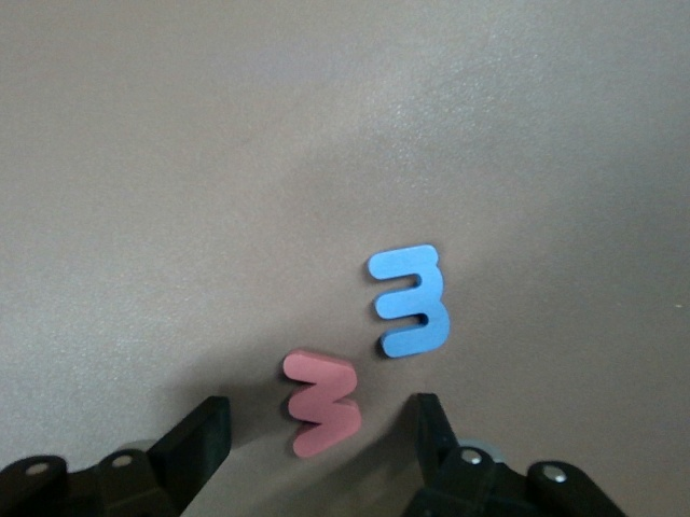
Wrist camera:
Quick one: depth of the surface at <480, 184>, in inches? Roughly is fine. Approximately 6 inches.
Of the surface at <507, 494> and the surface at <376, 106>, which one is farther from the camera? The surface at <376, 106> is further away.
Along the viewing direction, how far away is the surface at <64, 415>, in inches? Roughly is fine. Approximately 6 inches.
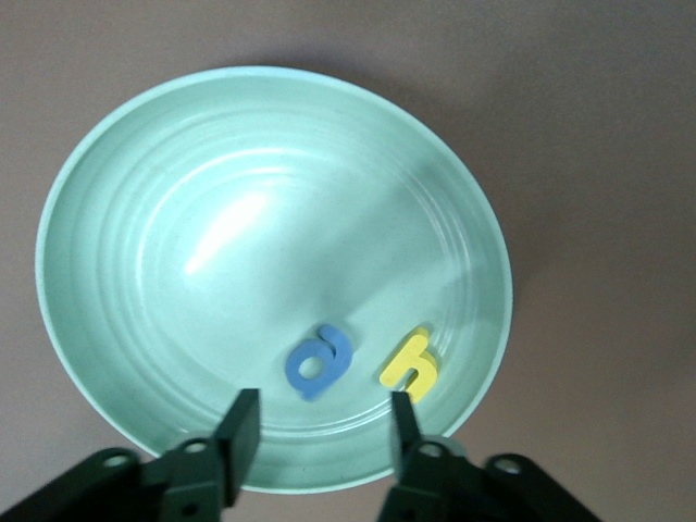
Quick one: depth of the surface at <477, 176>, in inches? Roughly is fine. Approximately 7 inches.
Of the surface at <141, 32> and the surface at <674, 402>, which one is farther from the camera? The surface at <674, 402> is further away.
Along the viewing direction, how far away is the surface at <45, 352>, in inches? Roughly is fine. Approximately 9 inches.
